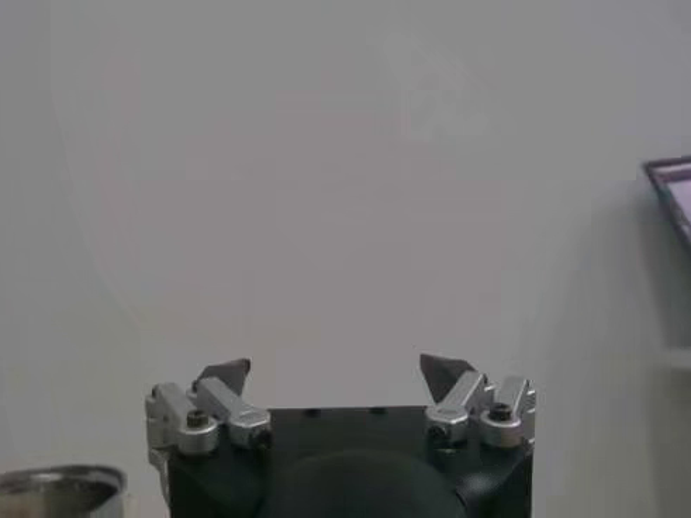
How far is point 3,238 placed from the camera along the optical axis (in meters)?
0.613

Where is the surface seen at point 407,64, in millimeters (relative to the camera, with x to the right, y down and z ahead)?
(86, -272, 655)

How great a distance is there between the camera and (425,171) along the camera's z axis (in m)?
0.633

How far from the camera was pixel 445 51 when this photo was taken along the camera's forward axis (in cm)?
66.1

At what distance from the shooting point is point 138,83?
0.636 m

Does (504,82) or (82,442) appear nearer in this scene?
(82,442)

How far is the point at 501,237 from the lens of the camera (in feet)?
2.037

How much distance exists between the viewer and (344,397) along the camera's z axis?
58.5cm

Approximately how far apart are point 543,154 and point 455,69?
169 millimetres

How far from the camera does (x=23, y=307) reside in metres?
0.604

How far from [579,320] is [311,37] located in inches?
20.55

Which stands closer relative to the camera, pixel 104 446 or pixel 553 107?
pixel 104 446

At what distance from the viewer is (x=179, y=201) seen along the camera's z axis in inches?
24.29

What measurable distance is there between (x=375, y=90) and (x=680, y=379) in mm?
525

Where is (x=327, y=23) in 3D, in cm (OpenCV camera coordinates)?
(-2.6, -33.0, 65.3)

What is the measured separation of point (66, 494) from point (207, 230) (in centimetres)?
33.9

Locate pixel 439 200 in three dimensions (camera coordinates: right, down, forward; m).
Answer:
(0.125, -0.077, 0.627)

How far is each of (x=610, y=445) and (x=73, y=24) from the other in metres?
0.911

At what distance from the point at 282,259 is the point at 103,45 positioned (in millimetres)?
399

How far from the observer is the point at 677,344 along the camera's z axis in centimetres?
60.0
